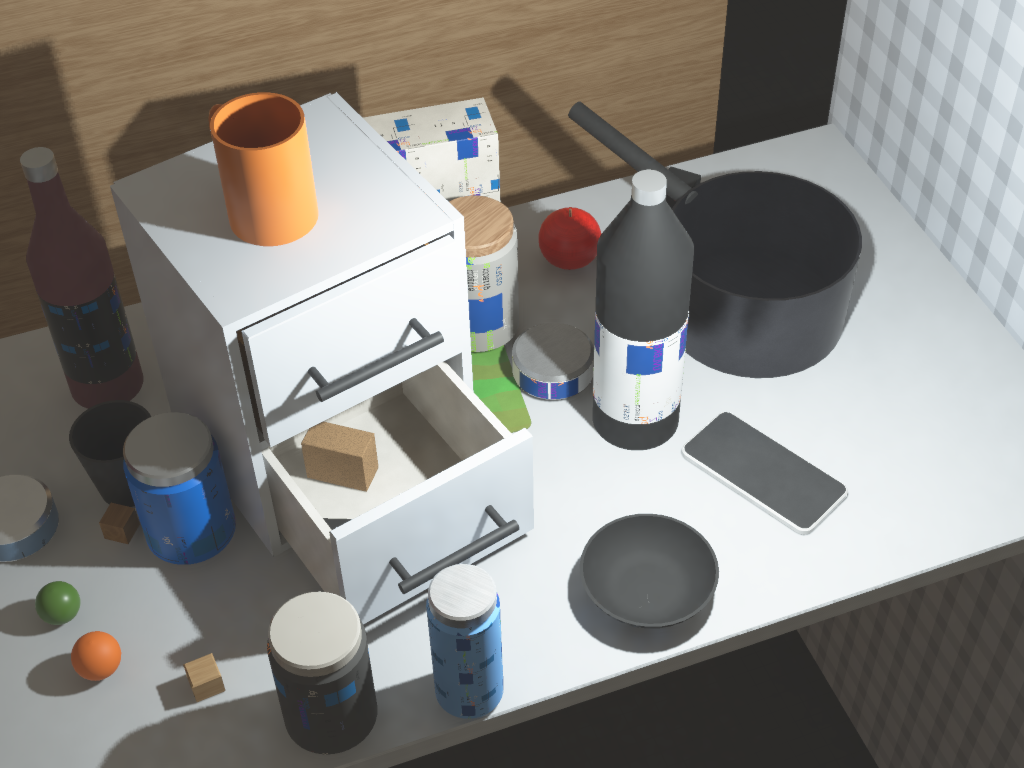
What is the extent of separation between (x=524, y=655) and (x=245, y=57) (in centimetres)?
91.3

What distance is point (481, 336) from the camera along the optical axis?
5.306ft

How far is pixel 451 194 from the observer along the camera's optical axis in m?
1.61

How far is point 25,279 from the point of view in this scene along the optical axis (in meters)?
2.04

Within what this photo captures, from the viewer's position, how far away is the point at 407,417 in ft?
5.13

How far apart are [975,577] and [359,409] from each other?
804 millimetres

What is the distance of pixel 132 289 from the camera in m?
2.12

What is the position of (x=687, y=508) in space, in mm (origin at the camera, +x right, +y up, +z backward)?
(170, -120, -1496)

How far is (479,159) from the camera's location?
1583 mm

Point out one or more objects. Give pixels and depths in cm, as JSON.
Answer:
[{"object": "jar", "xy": [322, 672], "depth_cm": 123.0}, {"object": "cube", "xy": [119, 523], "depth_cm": 146.5}]

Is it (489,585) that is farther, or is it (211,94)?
(211,94)

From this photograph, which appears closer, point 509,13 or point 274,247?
point 274,247

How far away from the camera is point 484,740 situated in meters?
2.36

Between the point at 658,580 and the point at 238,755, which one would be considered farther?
the point at 658,580

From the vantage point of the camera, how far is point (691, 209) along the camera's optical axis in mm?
1659

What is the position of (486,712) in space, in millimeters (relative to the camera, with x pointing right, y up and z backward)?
(-22, -284, -1337)

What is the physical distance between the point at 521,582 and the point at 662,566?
13.2cm

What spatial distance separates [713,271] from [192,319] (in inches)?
25.20
